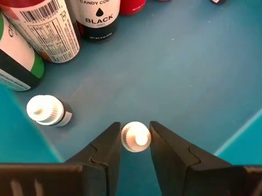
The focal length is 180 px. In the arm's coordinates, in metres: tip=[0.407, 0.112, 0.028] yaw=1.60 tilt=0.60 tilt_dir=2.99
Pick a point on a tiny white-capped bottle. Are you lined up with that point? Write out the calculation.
Tiny white-capped bottle: at (135, 136)
Going straight down, the gripper lands at: (136, 130)
Offset right in the picture ≈ -0.003 m
Offset up in the picture ≈ -0.005 m
Picture right, in the arm's axes = (cos(yaw), sin(yaw)) = (cos(1.60), sin(1.60)) = (-0.029, 1.000)
Picture up, in the arm's axes = (-sin(yaw), cos(yaw)) = (-1.000, -0.029)
Move = offset right × picture right + offset up × picture up = -0.003 × (-0.029, 1.000) + (-0.005) × (-1.000, -0.029) = (0.005, -0.003) m
Goal = tip + move = (0.407, 0.112) + (0.005, -0.003) = (0.412, 0.109) m
Length of the move = √(0.005² + (-0.003)²) = 0.006 m
Lined up (within 0.02 m)? 0.006 < 0.02, so yes
